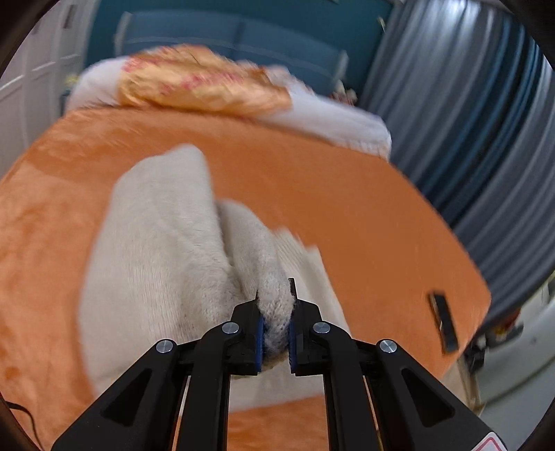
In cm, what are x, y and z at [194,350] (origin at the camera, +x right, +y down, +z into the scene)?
(-2.9, 4.1, 6.2)

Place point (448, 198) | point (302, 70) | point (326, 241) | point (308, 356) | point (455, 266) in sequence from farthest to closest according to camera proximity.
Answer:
1. point (302, 70)
2. point (448, 198)
3. point (455, 266)
4. point (326, 241)
5. point (308, 356)

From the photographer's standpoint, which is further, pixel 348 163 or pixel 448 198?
pixel 448 198

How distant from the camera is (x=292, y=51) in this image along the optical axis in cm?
125.3

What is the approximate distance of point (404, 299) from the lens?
1.139ft

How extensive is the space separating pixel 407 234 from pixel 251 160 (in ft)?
1.57

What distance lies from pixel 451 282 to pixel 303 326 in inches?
23.39

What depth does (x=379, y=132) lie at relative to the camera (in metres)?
1.03

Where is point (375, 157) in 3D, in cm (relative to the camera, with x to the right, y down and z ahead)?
(52.8, -40.9, 105.9)

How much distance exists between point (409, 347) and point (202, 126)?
0.82m

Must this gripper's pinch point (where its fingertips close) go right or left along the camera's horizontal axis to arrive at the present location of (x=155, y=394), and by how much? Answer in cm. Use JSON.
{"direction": "left", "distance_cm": 3.4}

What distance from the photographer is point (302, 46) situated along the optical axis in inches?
48.75

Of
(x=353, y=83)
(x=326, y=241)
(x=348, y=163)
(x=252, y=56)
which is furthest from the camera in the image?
(x=353, y=83)

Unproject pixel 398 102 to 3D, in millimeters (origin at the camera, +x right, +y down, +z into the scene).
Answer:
(916, -995, 1261)

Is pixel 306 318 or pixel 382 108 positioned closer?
pixel 306 318

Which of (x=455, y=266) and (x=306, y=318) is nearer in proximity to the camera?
(x=306, y=318)

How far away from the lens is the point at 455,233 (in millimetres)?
933

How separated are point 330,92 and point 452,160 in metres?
1.17

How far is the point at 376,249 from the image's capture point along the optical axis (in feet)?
1.43

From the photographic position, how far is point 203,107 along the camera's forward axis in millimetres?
699

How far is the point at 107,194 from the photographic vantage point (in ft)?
1.05

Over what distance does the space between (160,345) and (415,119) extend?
169.1cm

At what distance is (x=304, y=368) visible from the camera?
0.206 ft

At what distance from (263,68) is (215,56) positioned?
0.36m

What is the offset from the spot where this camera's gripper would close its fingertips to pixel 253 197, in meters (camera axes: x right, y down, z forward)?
(-0.053, -0.103, 0.306)

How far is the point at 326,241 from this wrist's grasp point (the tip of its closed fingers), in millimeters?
288

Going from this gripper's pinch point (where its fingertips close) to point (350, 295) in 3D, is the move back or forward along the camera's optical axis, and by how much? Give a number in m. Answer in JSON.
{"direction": "forward", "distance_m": 0.193}
